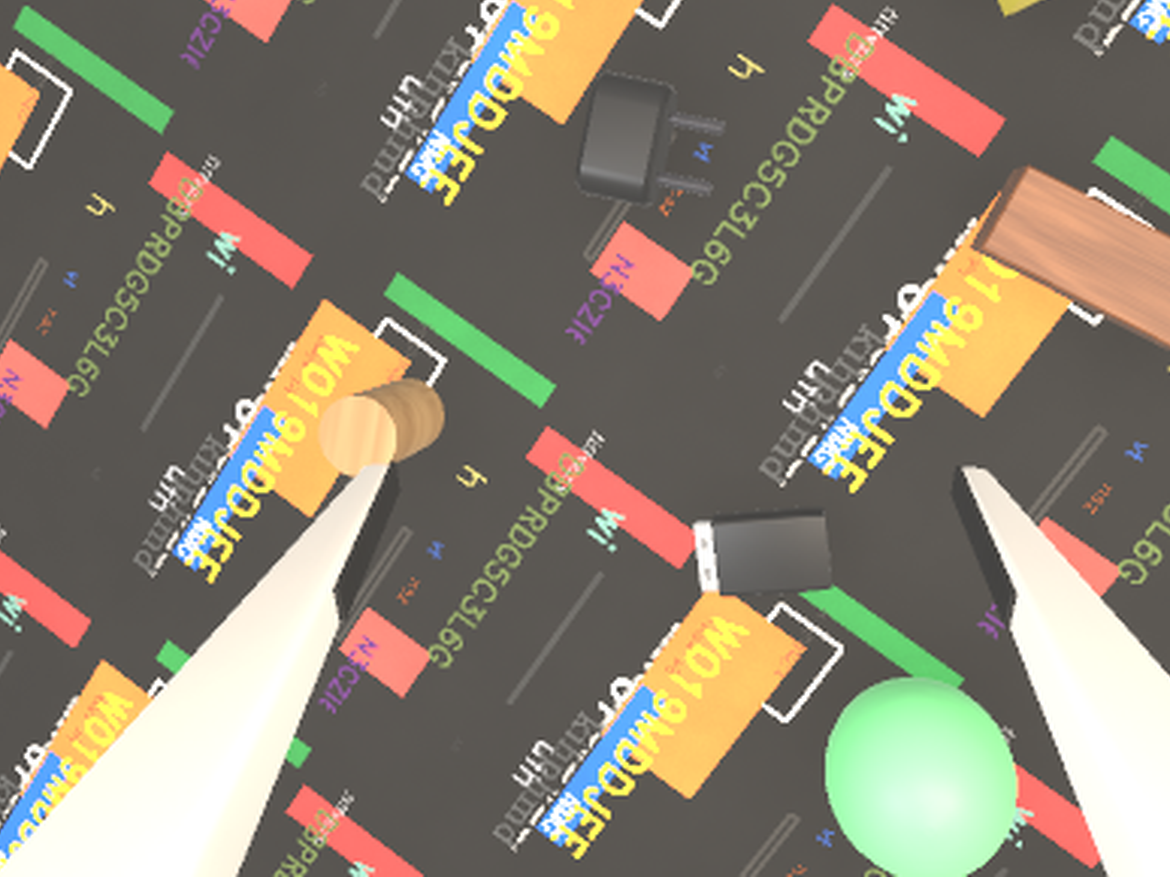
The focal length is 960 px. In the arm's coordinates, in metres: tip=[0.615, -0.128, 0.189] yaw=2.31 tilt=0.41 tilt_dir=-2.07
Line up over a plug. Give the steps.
Plug: at (763, 551)
Spot straight below the gripper: (747, 356)
Error right in the picture ≈ 0.006 m
Error up in the picture ≈ -0.063 m
Picture right, in the arm's axes = (cos(yaw), sin(yaw)) = (cos(2.31), sin(2.31)) = (-0.674, 0.739)
Picture up, in the arm's axes = (-sin(yaw), cos(yaw)) = (-0.739, -0.674)
Move = error right × picture right + error up × picture up = 0.006 × (-0.674, 0.739) + (-0.063) × (-0.739, -0.674) = (0.043, 0.047) m
New position = tip + move = (0.615, -0.128) + (0.043, 0.047) = (0.658, -0.081) m
Distance to move = √(0.043² + 0.047²) = 0.064 m
Lined up before moving (within 0.02 m)? 0.064 ≥ 0.02, so no
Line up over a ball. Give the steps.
Ball: at (920, 778)
Spot straight below the gripper: (747, 356)
Error right in the picture ≈ 0.053 m
Error up in the picture ≈ -0.112 m
Picture right, in the arm's axes = (cos(yaw), sin(yaw)) = (cos(2.31), sin(2.31)) = (-0.674, 0.739)
Picture up, in the arm's axes = (-sin(yaw), cos(yaw)) = (-0.739, -0.674)
Move = error right × picture right + error up × picture up = 0.053 × (-0.674, 0.739) + (-0.112) × (-0.739, -0.674) = (0.047, 0.115) m
New position = tip + move = (0.615, -0.128) + (0.047, 0.115) = (0.662, -0.013) m
Distance to move = √(0.047² + 0.115²) = 0.124 m
Lined up before moving (within 0.02 m)? 0.124 ≥ 0.02, so no
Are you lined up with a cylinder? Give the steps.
Cylinder: at (379, 424)
Spot straight below the gripper: (747, 356)
Error right in the picture ≈ -0.112 m
Error up in the picture ≈ -0.019 m
Picture right, in the arm's axes = (cos(yaw), sin(yaw)) = (cos(2.31), sin(2.31)) = (-0.674, 0.739)
Picture up, in the arm's axes = (-sin(yaw), cos(yaw)) = (-0.739, -0.674)
Move = error right × picture right + error up × picture up = -0.112 × (-0.674, 0.739) + (-0.019) × (-0.739, -0.674) = (0.090, -0.070) m
New position = tip + move = (0.615, -0.128) + (0.090, -0.070) = (0.705, -0.198) m
Distance to move = √(0.090² + (-0.070)²) = 0.114 m
Lined up (within 0.02 m)? 0.114 ≥ 0.02, so no
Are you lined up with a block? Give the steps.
Block: at (1105, 261)
Spot straight below the gripper: (747, 356)
Error right in the picture ≈ 0.104 m
Error up in the picture ≈ 0.032 m
Picture right, in the arm's axes = (cos(yaw), sin(yaw)) = (cos(2.31), sin(2.31)) = (-0.674, 0.739)
Picture up, in the arm's axes = (-sin(yaw), cos(yaw)) = (-0.739, -0.674)
Move = error right × picture right + error up × picture up = 0.104 × (-0.674, 0.739) + 0.032 × (-0.739, -0.674) = (-0.094, 0.055) m
New position = tip + move = (0.615, -0.128) + (-0.094, 0.055) = (0.521, -0.073) m
Distance to move = √((-0.094)² + 0.055²) = 0.109 m
Lined up (within 0.02 m)? 0.109 ≥ 0.02, so no
